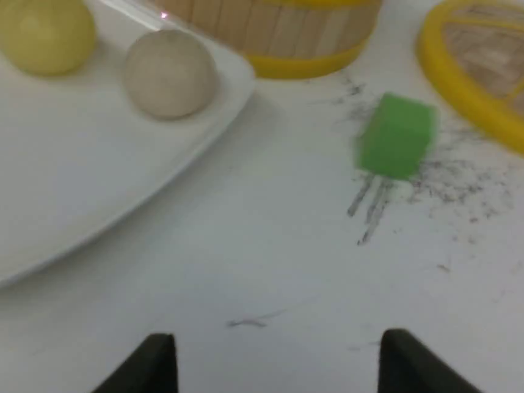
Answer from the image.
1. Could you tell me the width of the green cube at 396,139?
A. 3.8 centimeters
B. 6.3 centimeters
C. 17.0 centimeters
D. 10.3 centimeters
A. 3.8 centimeters
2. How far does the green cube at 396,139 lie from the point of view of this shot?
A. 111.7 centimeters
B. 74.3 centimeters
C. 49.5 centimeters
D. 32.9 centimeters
D. 32.9 centimeters
